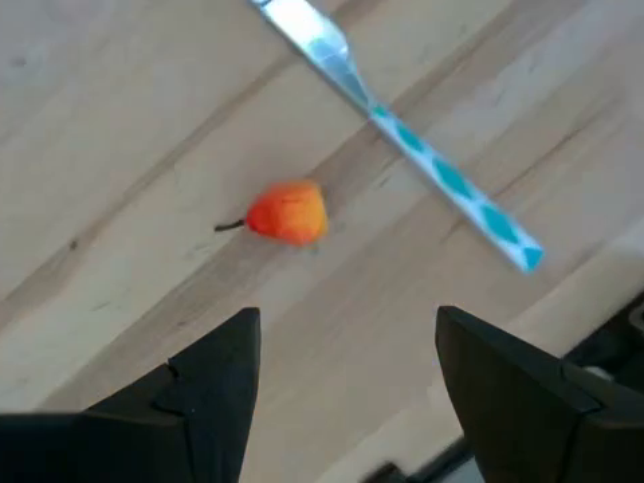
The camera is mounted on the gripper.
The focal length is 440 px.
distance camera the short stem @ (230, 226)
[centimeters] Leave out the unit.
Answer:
20.5
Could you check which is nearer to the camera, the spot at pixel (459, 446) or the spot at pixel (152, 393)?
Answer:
spot at pixel (152, 393)
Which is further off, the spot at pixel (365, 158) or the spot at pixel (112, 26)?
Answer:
spot at pixel (365, 158)
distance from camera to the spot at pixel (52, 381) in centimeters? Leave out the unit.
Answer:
20.9
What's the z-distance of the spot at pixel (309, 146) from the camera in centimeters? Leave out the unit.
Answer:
20.2
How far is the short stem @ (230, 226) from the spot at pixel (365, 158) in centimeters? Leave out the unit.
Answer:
7.2
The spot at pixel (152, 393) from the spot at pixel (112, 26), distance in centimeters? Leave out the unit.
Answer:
16.7
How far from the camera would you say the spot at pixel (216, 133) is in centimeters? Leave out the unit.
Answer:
19.3
